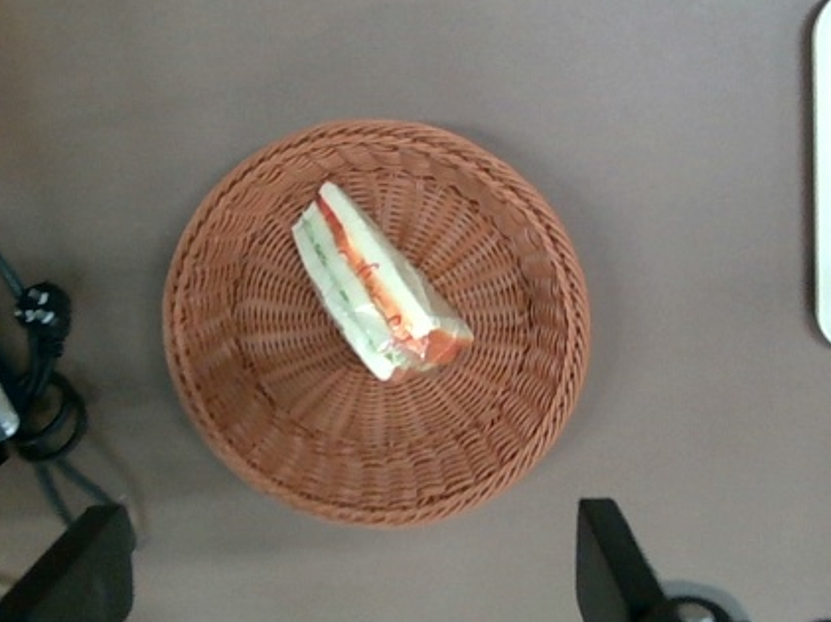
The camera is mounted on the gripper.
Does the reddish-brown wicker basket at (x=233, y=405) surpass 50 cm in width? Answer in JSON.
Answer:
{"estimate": false}
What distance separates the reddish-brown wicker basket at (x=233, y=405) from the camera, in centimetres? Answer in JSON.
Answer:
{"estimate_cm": 56}
